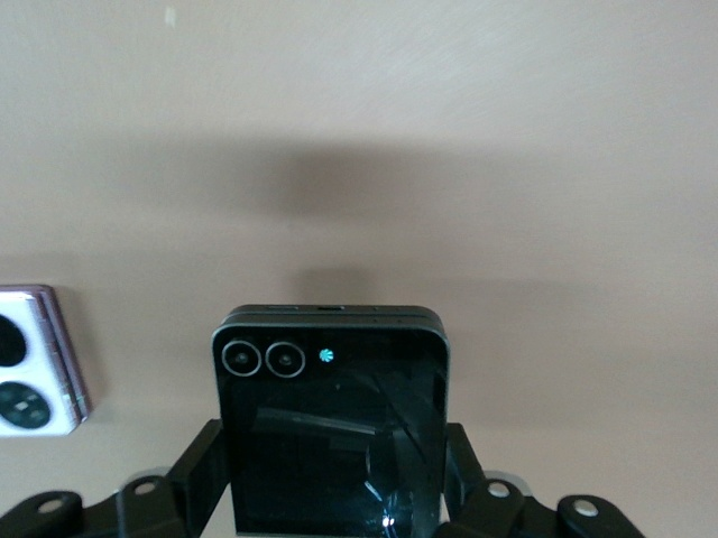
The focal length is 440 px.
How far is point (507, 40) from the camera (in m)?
0.171
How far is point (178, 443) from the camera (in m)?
0.249
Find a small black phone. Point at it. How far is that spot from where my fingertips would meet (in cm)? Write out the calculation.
Where the fingertips would meet: at (335, 438), depth ~ 16.4 cm
Small black phone: at (332, 391), depth ~ 13.4 cm
Forward = object depth - fingertip depth = 13.4 - 16.4 = -3.0 cm
Right of the fingertips ~ 0.1 cm
Down from the fingertips ~ -2.6 cm
Straight-line distance = sqrt(forward**2 + right**2 + down**2) = sqrt((-3.0)**2 + 0.1**2 + (-2.6)**2) = 4.0 cm
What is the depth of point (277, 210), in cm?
19.9
